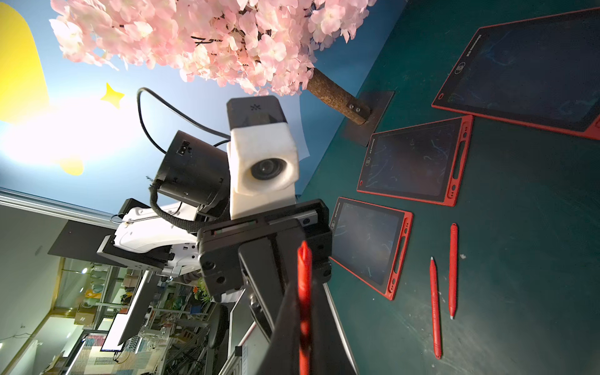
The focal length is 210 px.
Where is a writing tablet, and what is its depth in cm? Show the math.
Location: (415, 158)
Opposite edges: (407, 199), (419, 125)
Span in the image = sqrt((419 - 407)^2 + (199 - 125)^2) = 75 px
True span: about 14.2 cm
Distance from the camera = focal length * true span / span in the image = 210 * 14.2 / 75 = 39.8 cm
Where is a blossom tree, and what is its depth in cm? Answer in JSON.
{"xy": [248, 43], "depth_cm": 38.0}
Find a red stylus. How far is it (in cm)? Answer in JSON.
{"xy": [432, 263], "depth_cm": 31.7}
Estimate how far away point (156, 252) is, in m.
0.334
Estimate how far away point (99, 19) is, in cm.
27.3
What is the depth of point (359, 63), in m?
0.638
